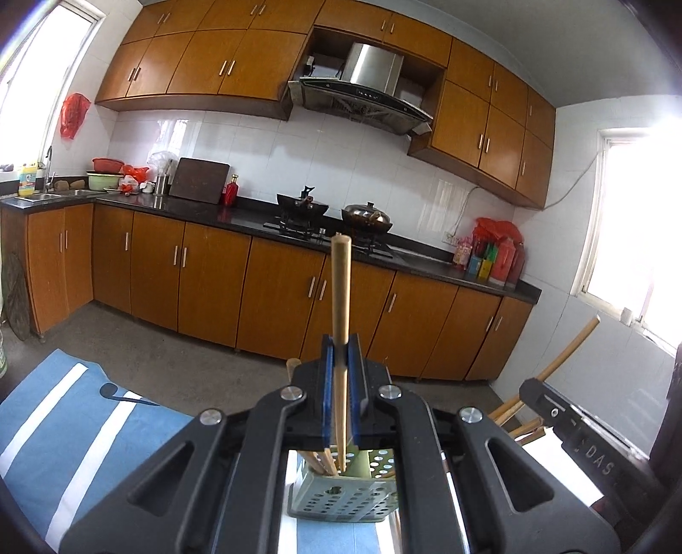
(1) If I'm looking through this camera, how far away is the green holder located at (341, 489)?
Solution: ~19 centimeters
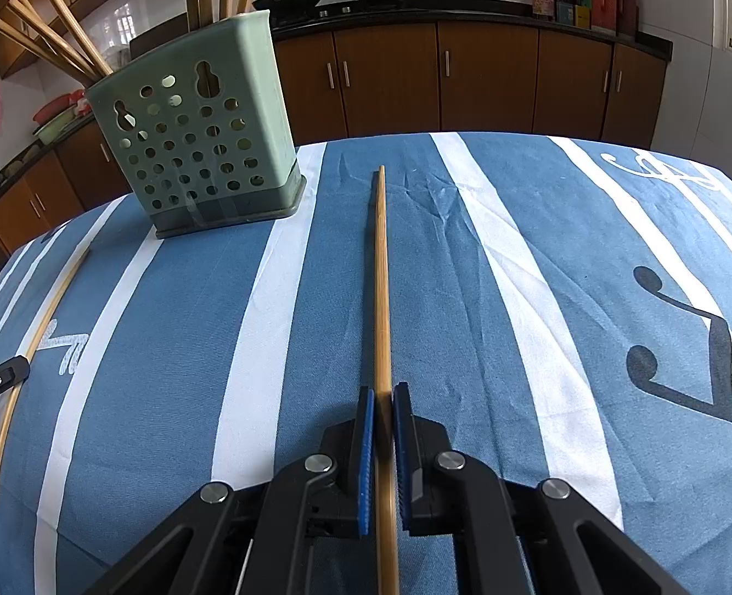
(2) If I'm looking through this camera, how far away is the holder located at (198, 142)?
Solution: ~18 centimeters
